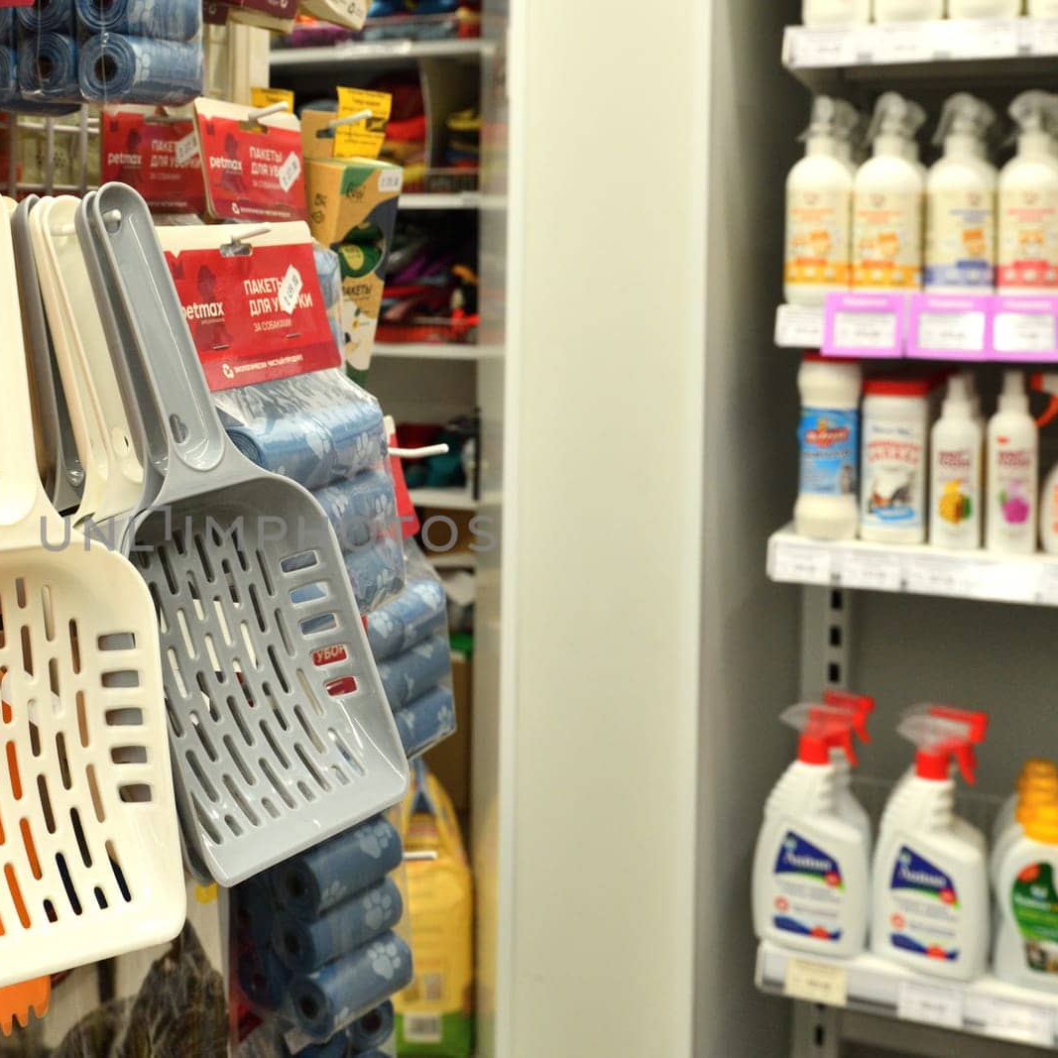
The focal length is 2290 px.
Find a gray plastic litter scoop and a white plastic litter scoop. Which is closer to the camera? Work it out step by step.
Gray plastic litter scoop: pixel (241, 608), depth ~ 88.8 cm
White plastic litter scoop: pixel (2, 698), depth ~ 80.6 cm
Depths: 80.6 < 88.8
Answer: white plastic litter scoop
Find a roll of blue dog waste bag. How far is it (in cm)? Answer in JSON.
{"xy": [316, 443], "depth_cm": 91.5}
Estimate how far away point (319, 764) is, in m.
0.878
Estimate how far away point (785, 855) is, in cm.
124.8
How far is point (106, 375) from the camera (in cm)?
84.7
